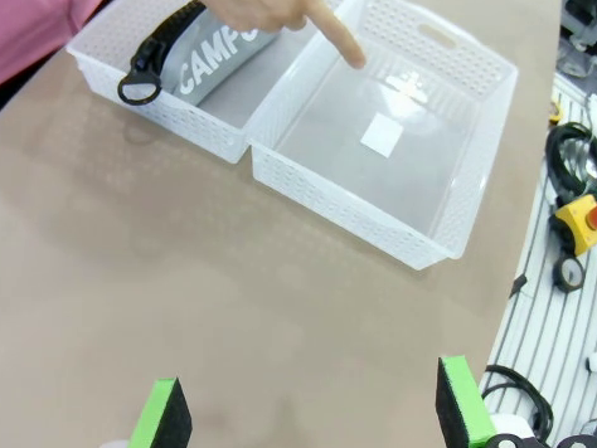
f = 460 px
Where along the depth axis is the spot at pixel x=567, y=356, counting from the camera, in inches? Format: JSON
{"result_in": 23.3}
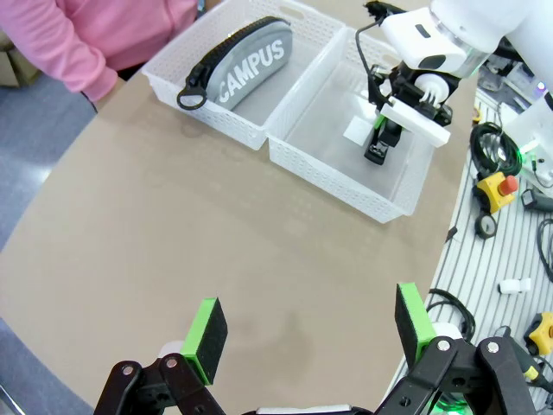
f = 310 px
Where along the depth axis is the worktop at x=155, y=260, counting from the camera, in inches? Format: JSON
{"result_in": 15.3}
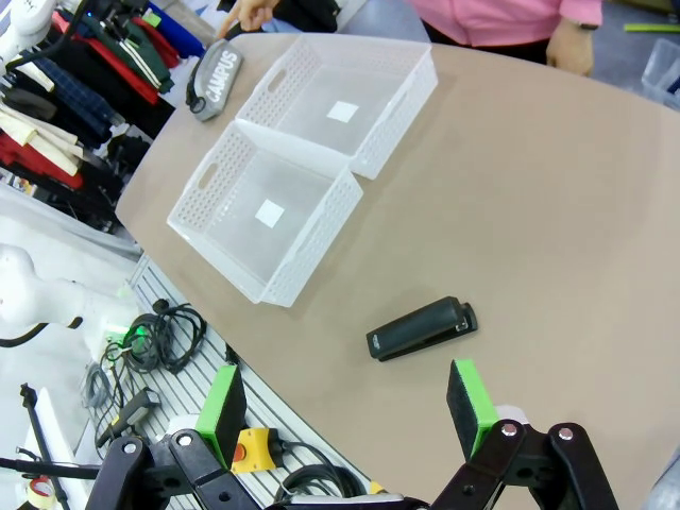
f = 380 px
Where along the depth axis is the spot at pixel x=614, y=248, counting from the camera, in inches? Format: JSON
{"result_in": 13.8}
